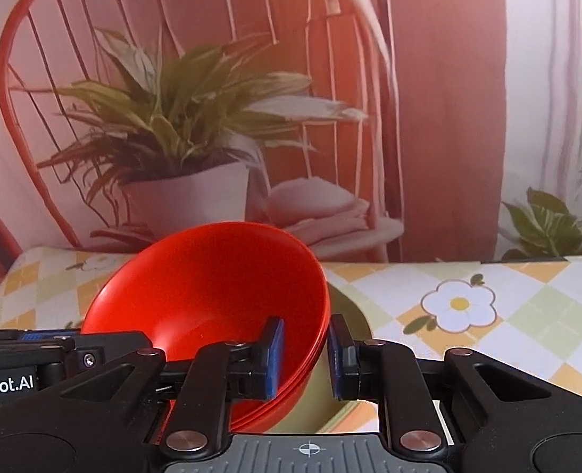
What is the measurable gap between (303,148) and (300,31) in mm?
113

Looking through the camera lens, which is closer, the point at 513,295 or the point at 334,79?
the point at 513,295

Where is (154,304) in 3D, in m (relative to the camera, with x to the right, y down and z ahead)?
(-0.069, 0.034, 0.191)

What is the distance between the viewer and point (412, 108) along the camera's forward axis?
34.4 cm

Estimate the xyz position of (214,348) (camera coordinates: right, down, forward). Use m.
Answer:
(-0.019, 0.028, 0.097)

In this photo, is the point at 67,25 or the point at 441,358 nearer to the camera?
the point at 441,358

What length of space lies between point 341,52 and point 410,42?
0.203 feet

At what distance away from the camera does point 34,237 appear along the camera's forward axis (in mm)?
490

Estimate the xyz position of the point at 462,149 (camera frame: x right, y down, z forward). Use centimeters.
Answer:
(17.2, -8.8, 36.7)

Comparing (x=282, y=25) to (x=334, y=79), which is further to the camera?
(x=334, y=79)

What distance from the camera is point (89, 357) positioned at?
0.130 metres

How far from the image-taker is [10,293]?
40.3 cm

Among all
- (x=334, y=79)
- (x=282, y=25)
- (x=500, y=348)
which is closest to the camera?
(x=500, y=348)

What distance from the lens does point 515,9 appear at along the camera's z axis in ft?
0.885

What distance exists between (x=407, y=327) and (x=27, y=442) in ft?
0.841

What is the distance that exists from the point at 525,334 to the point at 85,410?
0.882 feet

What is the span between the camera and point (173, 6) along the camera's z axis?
284 mm

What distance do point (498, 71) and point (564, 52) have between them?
0.261 ft

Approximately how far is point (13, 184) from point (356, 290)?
17.31 inches

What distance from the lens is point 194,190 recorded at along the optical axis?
15.78 inches

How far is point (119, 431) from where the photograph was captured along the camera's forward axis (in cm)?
5.7

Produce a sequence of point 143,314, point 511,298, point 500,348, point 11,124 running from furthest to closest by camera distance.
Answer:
point 11,124 > point 511,298 > point 500,348 > point 143,314

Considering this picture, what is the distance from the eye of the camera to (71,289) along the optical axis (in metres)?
0.385
